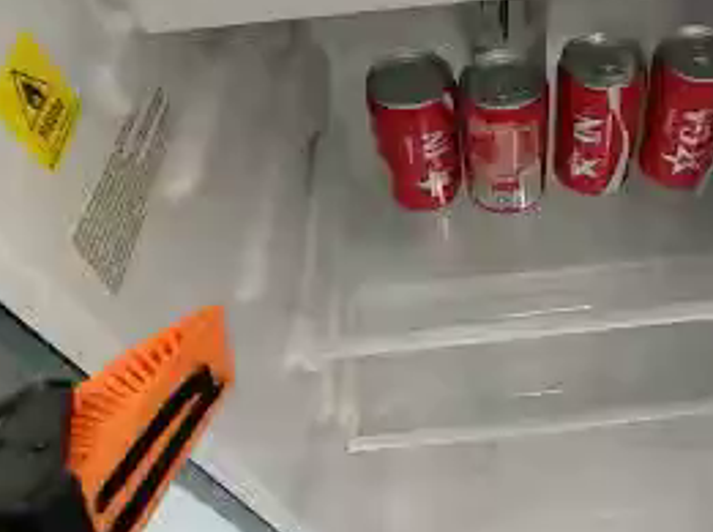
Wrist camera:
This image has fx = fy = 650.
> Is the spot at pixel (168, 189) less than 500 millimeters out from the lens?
yes
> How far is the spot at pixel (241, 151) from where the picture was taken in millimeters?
372 millimeters
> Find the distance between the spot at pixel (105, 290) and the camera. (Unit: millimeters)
242 millimeters
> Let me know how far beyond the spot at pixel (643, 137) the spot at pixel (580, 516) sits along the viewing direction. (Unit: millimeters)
272 millimeters
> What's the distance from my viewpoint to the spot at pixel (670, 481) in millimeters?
683 millimeters
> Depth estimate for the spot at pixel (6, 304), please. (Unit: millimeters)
216 millimeters
